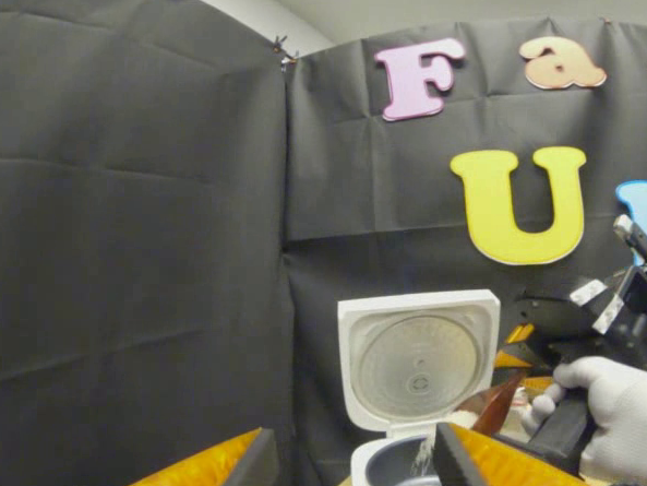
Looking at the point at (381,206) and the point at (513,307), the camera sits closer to the point at (513,307).
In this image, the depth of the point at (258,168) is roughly 110.1 centimetres.
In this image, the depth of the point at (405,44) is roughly 108.2 centimetres.
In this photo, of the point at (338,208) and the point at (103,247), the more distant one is the point at (338,208).
